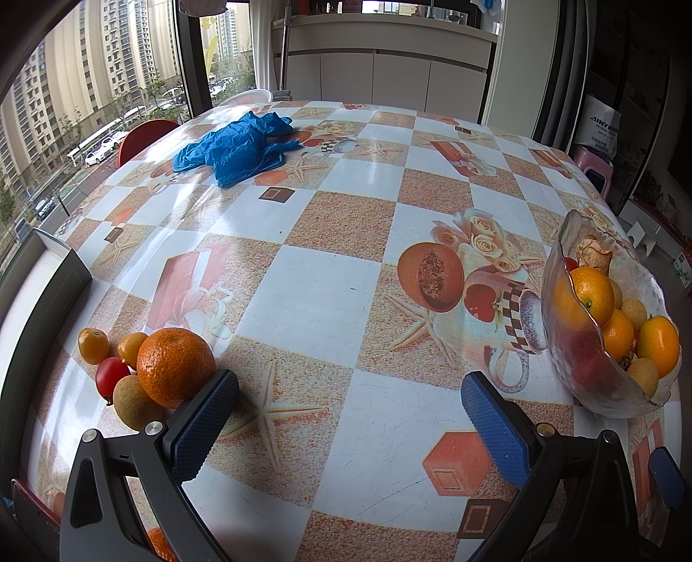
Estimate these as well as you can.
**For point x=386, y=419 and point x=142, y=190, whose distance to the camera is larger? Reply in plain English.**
Point x=142, y=190 is deeper.

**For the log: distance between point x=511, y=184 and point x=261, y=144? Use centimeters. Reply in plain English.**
It's about 26.4 centimeters.

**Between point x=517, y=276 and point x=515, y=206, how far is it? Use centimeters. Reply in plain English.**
9.5 centimeters

